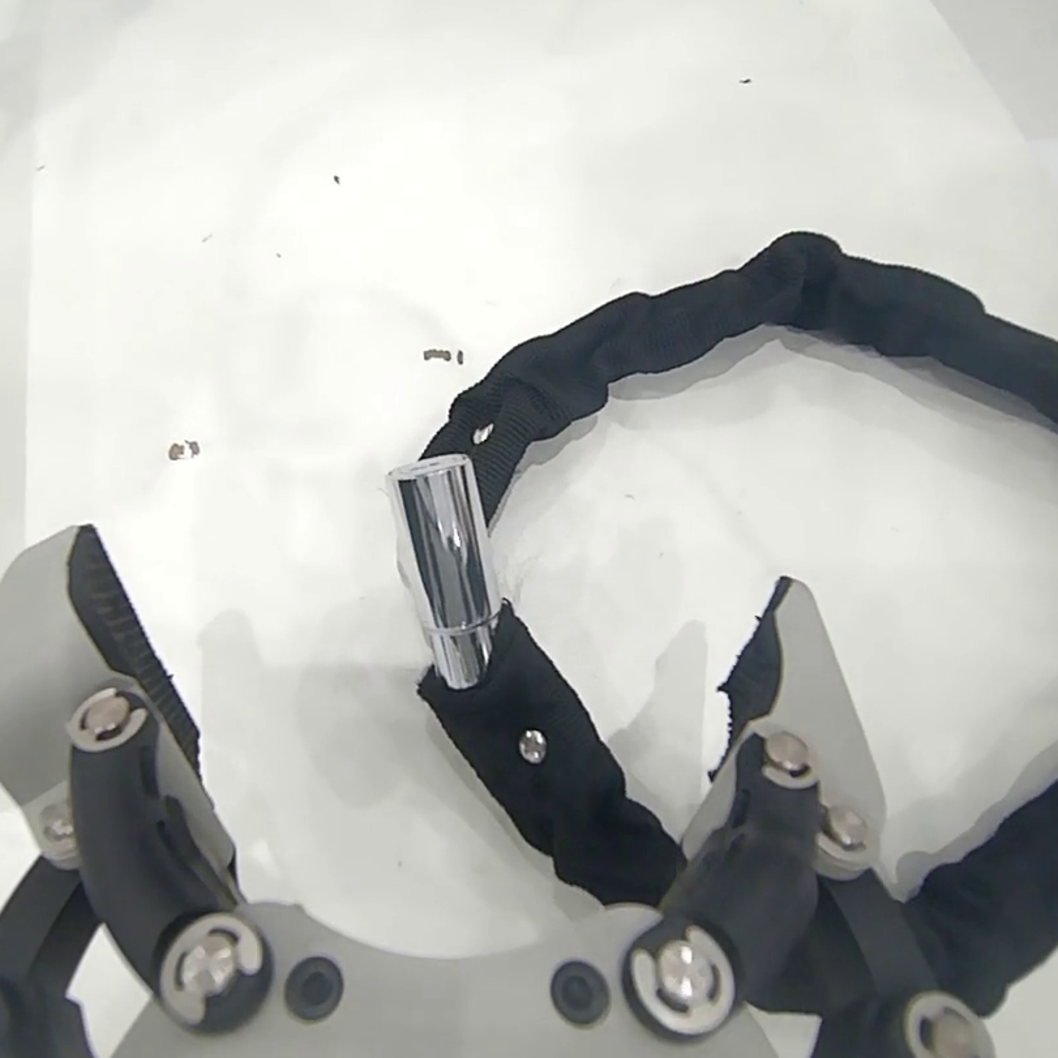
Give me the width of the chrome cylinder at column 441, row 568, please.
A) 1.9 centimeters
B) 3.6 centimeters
A
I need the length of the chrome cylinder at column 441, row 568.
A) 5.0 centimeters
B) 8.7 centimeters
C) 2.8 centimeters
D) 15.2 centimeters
A
